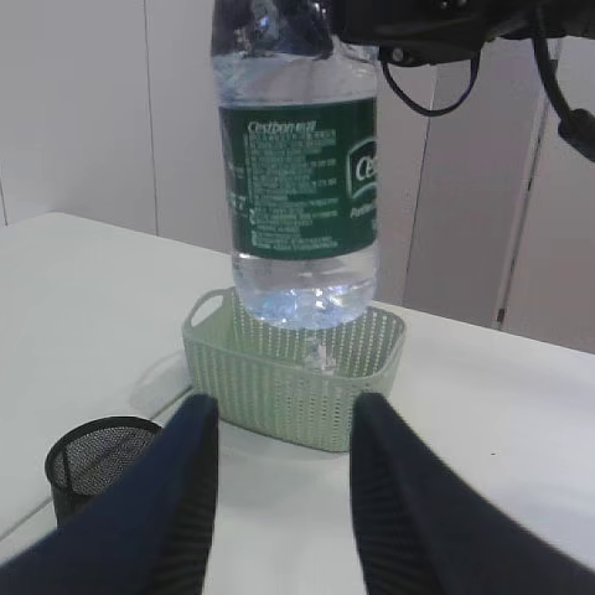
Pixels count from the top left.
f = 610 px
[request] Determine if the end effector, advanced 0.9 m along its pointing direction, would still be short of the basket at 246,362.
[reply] No.
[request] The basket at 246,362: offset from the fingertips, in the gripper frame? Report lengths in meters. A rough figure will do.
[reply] 0.03 left, 0.20 down, 0.38 forward
